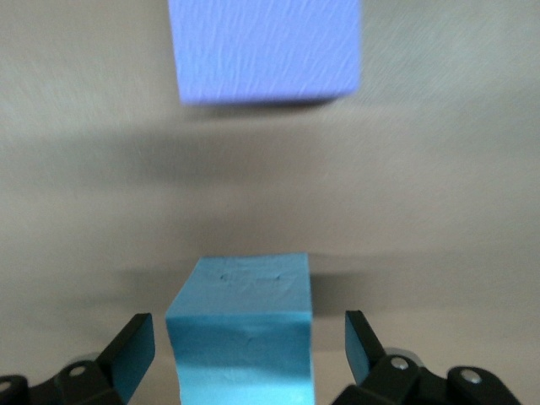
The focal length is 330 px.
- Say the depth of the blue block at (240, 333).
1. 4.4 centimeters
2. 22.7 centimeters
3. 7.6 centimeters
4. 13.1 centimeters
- 4
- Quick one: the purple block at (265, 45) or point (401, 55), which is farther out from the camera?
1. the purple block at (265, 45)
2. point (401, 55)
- 2
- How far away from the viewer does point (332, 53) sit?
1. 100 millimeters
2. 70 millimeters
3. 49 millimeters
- 1
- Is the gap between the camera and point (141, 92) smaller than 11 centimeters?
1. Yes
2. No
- 2
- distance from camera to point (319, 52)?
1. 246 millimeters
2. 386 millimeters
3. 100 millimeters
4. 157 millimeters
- 3
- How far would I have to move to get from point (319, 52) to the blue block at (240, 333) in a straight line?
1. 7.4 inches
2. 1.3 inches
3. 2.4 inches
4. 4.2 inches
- 4
